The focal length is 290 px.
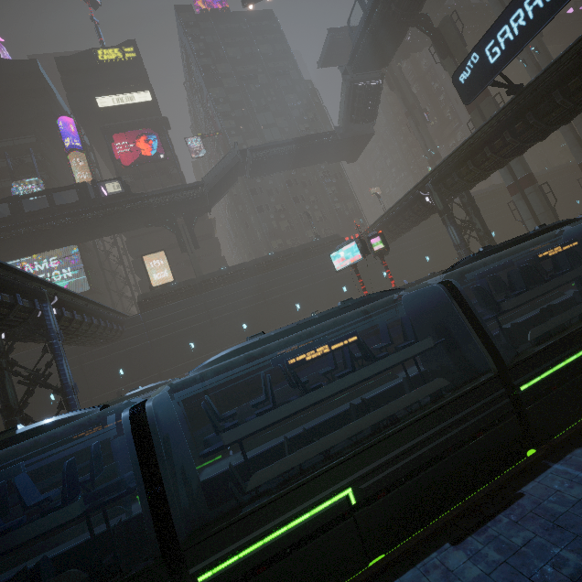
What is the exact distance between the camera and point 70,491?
18.3 ft

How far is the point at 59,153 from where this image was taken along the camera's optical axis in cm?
4765

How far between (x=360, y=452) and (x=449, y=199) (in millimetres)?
23669

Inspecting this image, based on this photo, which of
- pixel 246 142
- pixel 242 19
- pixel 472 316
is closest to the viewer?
pixel 472 316

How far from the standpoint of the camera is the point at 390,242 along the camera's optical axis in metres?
32.7

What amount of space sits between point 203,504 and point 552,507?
760 centimetres

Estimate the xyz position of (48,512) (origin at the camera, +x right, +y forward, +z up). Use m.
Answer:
(-4.48, 5.40, -4.10)

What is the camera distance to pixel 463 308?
8.21m

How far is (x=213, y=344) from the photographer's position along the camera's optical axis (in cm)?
2961

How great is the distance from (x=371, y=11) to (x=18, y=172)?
1868 inches

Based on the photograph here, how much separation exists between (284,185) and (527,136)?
33.9 meters

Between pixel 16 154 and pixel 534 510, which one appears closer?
pixel 534 510

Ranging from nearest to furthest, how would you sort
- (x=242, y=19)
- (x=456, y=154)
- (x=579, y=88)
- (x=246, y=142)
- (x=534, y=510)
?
(x=534, y=510) → (x=579, y=88) → (x=456, y=154) → (x=246, y=142) → (x=242, y=19)

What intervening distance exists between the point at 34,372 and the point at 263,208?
1393 inches

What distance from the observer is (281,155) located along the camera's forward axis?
3740 cm

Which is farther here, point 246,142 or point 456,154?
point 246,142

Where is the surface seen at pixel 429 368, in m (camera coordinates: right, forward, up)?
(4.61, 9.72, -2.57)

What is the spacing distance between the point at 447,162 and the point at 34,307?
87.8ft

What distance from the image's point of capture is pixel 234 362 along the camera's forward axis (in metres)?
29.7

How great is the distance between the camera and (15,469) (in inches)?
271

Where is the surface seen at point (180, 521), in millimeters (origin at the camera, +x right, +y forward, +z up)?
(-2014, 5343, -4209)

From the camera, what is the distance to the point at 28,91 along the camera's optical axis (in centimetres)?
4189

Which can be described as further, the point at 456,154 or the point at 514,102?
the point at 456,154
